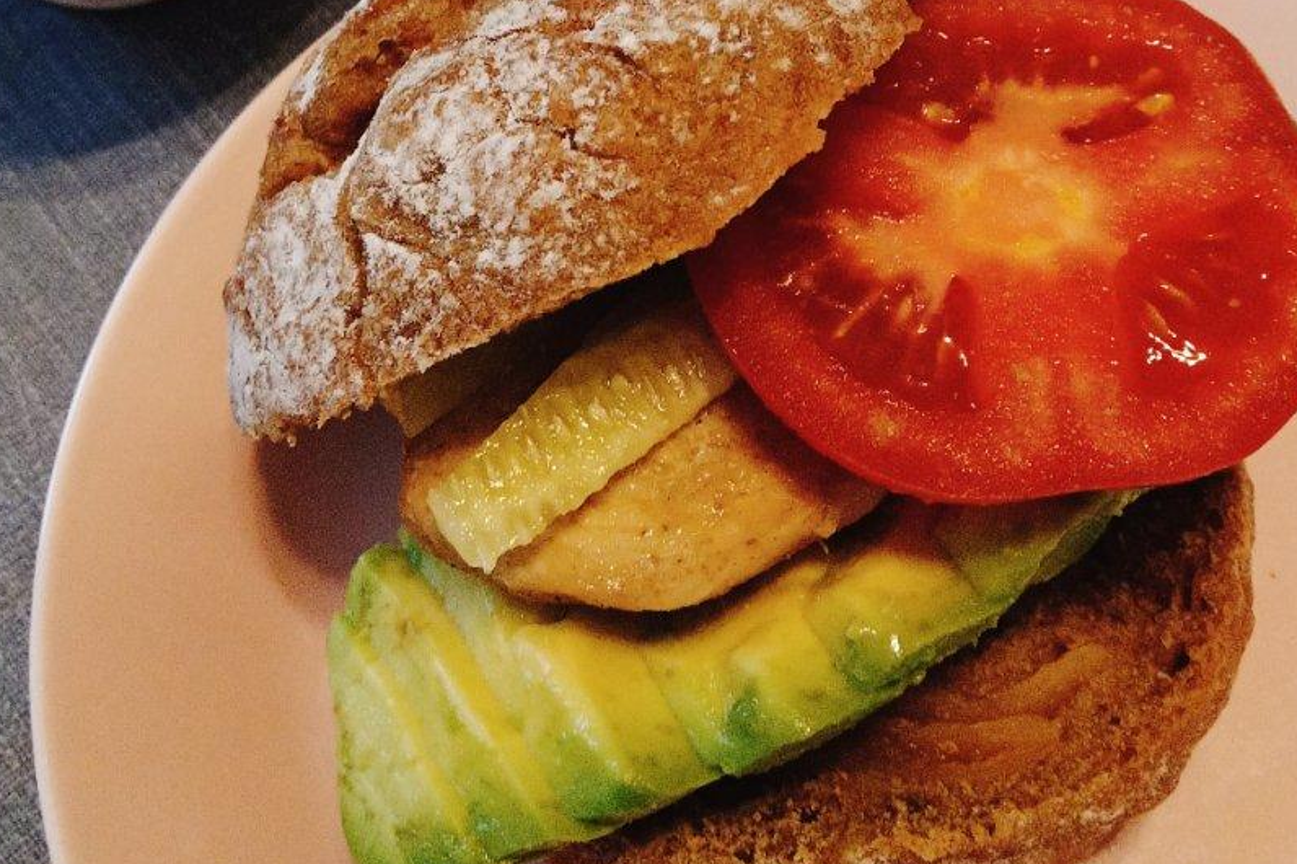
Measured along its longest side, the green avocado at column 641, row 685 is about 9.7 cm.
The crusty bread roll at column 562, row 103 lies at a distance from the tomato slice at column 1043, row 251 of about 5.9 cm.
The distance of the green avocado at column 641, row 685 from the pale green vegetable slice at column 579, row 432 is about 3.0 cm.
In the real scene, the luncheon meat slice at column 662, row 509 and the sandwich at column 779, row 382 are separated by 2.2 cm, point to point.
